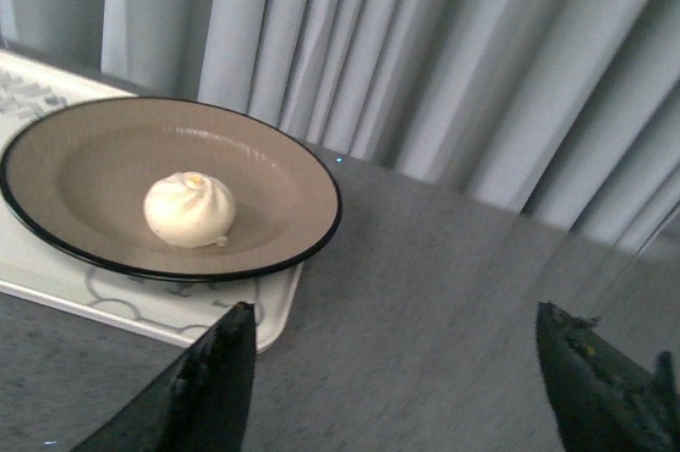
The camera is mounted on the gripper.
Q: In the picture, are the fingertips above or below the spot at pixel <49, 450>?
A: Above
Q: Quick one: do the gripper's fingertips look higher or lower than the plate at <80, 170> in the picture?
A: Lower
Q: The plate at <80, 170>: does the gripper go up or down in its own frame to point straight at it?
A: Down
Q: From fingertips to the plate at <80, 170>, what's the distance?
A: About 328 millimetres
